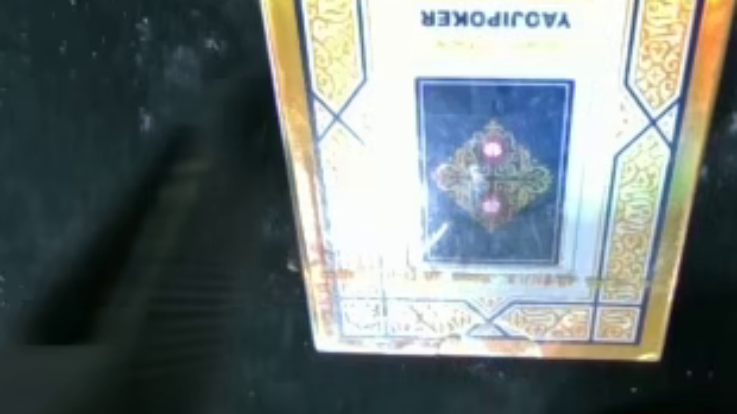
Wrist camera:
Between the spot at pixel (526,324) and the card box at (500,55), what's closest to the camera?
card box at (500,55)
distance from the card box at (500,55) to the spot at pixel (305,343)? [mm] Digits only.
88
Could you work out the distance between the spot at pixel (27,17) and the spot at pixel (376,320)? [mm] Digits only.
74
Is the spot at pixel (474,210) more remote from the camera than the spot at pixel (250,196)?
Nope
